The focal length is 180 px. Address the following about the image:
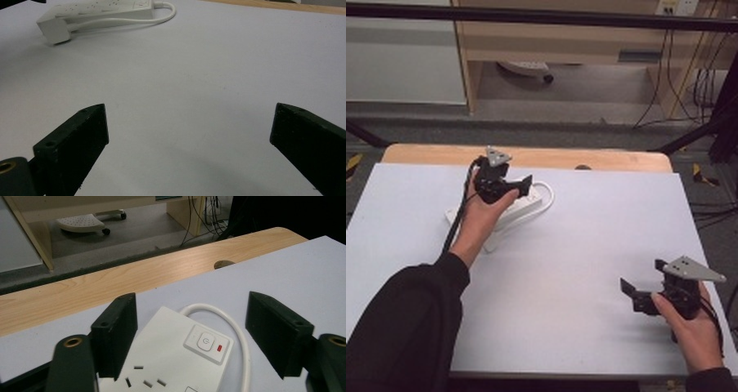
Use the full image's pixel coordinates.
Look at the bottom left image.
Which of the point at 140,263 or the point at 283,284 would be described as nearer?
the point at 283,284

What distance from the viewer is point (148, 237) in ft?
5.161

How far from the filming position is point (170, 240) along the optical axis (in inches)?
60.93

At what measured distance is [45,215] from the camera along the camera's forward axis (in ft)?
3.311

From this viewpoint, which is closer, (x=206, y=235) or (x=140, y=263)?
(x=140, y=263)

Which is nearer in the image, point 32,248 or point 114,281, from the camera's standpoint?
point 114,281

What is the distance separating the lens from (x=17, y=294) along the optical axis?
260 millimetres

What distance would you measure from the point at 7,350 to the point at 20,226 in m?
1.129

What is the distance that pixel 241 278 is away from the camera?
273 millimetres

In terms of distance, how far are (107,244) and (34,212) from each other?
545mm

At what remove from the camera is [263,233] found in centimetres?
41.6

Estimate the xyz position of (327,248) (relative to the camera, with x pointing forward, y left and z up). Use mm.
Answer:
(345, -303, 91)

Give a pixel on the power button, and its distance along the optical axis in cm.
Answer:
[205, 341], 16.7 cm

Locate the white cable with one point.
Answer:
(227, 318)

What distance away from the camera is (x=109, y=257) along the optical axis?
135.1cm

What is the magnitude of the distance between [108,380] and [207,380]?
3.17 inches

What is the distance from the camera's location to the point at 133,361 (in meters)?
0.154

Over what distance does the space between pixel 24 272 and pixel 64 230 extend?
49.9 centimetres

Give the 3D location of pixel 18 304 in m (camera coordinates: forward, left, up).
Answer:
(0.248, 0.218, -0.014)
